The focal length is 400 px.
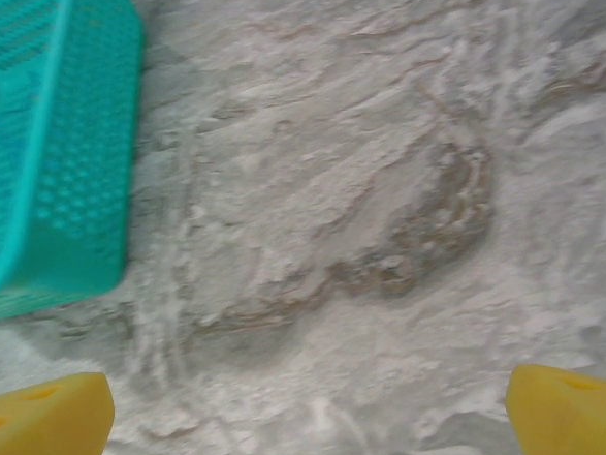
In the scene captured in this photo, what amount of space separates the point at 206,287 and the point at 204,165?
0.319 ft

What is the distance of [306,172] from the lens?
274 mm

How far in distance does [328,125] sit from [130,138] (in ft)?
0.549

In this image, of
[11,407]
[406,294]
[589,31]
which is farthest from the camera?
[589,31]

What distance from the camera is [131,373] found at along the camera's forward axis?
0.260 metres

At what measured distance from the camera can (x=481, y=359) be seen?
196 millimetres

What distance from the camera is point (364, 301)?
0.743 ft

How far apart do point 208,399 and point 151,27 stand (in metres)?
0.360

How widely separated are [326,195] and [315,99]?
0.081m

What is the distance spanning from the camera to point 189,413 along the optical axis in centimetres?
23.7

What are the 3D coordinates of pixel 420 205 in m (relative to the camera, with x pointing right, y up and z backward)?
(0.069, 0.013, -0.237)

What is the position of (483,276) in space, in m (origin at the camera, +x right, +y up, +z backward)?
(0.095, -0.026, -0.210)

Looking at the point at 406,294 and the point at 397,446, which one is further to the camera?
the point at 406,294

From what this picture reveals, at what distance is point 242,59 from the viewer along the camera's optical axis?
0.340 meters

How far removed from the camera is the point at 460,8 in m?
0.282

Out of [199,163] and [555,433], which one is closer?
[555,433]

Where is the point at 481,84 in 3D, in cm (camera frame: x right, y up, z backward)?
(11.3, 9.0, -25.4)

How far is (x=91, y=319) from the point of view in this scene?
289 mm

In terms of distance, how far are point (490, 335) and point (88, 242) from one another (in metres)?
0.240

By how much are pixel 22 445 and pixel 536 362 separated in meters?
0.200

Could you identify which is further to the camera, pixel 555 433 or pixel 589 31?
pixel 589 31

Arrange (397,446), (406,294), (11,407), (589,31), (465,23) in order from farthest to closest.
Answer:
1. (465,23)
2. (589,31)
3. (406,294)
4. (397,446)
5. (11,407)

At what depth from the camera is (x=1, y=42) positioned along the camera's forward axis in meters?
0.417
